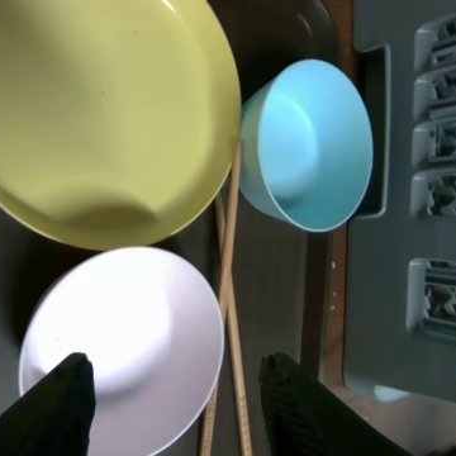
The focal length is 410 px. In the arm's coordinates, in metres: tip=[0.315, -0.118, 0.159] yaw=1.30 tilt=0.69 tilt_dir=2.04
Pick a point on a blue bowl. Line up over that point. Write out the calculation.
Blue bowl: at (307, 141)
Going straight down, the gripper lands at: (22, 283)
Gap right in the picture ≈ 0.221 m
Gap up in the picture ≈ 0.105 m
Picture right, in the arm's axes = (cos(yaw), sin(yaw)) = (cos(1.30), sin(1.30)) = (0.267, 0.964)
Picture up, in the arm's axes = (-sin(yaw), cos(yaw)) = (-0.964, 0.267)
Move = gap right × picture right + gap up × picture up = 0.221 × (0.267, 0.964) + 0.105 × (-0.964, 0.267) = (-0.042, 0.241) m
Goal = tip + move = (0.315, -0.118) + (-0.042, 0.241) = (0.273, 0.123) m
Distance to move = √((-0.042)² + 0.241²) = 0.245 m
Lined up before the move (within 0.02 m)? 0.245 ≥ 0.02, so no
